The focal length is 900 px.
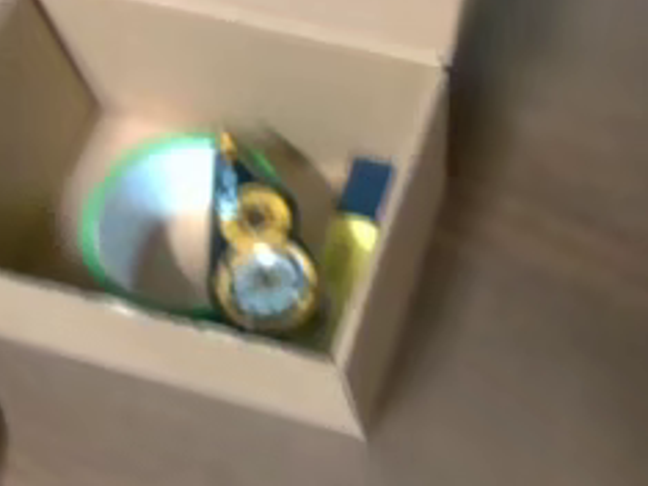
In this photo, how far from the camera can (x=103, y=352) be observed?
41.0 cm

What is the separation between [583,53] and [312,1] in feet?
0.563

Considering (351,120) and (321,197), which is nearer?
(351,120)

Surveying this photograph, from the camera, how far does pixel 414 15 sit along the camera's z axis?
0.375m

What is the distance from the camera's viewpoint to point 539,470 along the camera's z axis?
0.380 m

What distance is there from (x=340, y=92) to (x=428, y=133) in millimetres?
58

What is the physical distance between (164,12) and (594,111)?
0.218 m

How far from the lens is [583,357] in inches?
15.80

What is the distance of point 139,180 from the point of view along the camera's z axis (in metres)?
0.425

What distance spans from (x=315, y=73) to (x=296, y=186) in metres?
0.076

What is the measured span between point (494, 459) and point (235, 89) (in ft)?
0.676

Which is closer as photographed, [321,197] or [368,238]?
[368,238]

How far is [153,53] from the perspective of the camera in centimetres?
42.5

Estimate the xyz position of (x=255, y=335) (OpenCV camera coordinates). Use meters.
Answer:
(-0.026, 0.038, 0.370)

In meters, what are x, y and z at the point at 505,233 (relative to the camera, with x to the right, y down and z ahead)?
(0.090, -0.005, 0.434)

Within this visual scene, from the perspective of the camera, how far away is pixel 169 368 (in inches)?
15.65

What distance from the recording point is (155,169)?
0.427 metres

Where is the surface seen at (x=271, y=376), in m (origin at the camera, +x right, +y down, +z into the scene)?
(-0.019, 0.053, 0.353)

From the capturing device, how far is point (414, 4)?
0.378 meters

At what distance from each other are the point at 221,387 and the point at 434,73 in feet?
0.537
